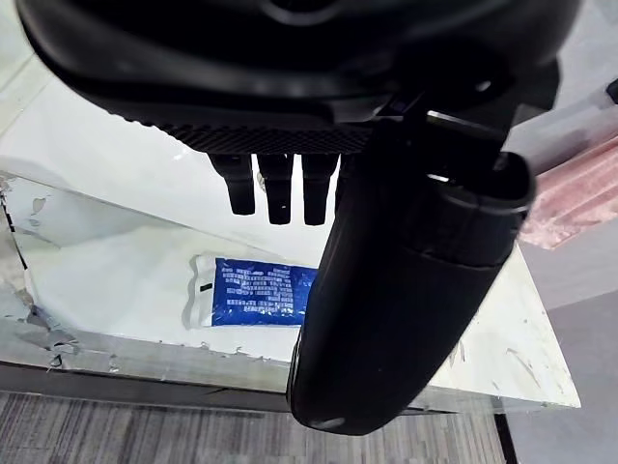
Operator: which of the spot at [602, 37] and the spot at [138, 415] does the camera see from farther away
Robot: The spot at [138, 415]
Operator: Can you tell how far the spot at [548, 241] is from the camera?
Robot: 818 millimeters
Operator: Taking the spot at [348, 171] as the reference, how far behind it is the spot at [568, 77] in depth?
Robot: 409 millimeters
